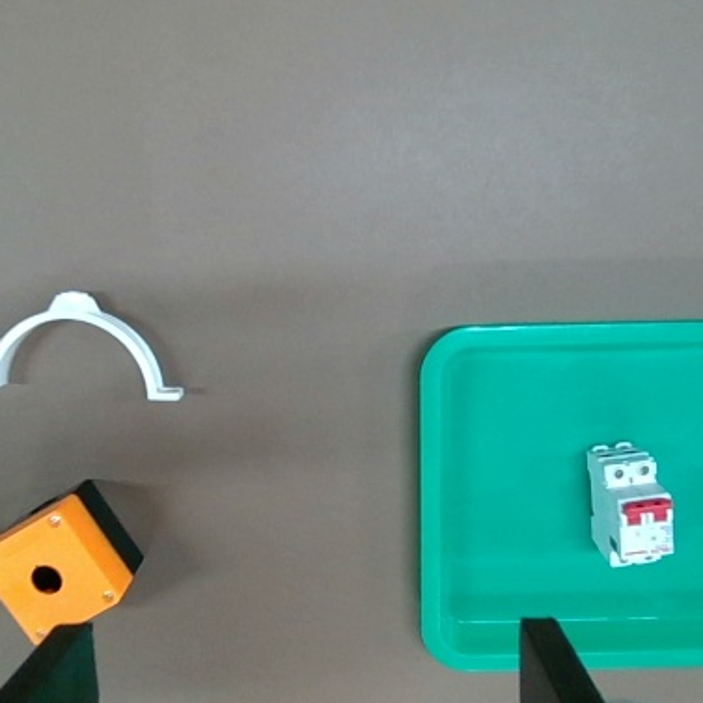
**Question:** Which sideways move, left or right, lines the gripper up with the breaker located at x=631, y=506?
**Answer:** Right

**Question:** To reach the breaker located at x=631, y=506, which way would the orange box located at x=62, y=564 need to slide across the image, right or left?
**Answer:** Right

